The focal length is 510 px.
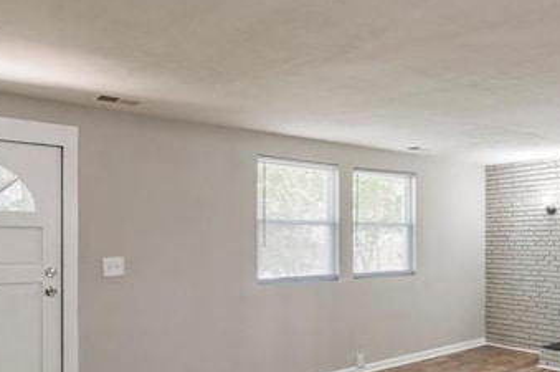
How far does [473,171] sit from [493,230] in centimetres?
85

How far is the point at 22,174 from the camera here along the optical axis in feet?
12.9

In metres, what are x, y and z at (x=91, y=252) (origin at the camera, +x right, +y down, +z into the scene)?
(-1.37, 0.51, 4.08)

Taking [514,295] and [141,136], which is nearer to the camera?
[141,136]

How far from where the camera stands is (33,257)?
3.90 meters

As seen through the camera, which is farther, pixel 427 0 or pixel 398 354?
pixel 398 354

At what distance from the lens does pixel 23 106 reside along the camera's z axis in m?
3.97

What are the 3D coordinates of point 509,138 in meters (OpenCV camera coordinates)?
(2.27, -0.48, 4.78)

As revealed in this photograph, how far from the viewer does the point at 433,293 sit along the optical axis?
5927 millimetres

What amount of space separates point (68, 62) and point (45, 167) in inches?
44.3

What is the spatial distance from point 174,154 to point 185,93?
905 millimetres

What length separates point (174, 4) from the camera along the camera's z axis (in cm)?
234

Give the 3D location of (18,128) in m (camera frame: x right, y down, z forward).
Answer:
(-1.74, -0.37, 3.93)

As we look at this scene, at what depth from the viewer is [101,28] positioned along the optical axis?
2652 millimetres

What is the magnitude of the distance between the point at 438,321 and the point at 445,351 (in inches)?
15.6

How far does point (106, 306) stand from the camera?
4.09m

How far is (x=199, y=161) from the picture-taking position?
4.58 meters

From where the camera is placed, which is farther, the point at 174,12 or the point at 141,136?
the point at 141,136

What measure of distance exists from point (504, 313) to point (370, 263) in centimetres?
222

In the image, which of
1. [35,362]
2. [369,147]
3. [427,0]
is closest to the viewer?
[427,0]

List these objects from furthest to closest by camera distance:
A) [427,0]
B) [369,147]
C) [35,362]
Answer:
1. [369,147]
2. [35,362]
3. [427,0]

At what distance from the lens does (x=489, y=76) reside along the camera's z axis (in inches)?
119

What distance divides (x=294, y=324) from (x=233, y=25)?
10.4 ft
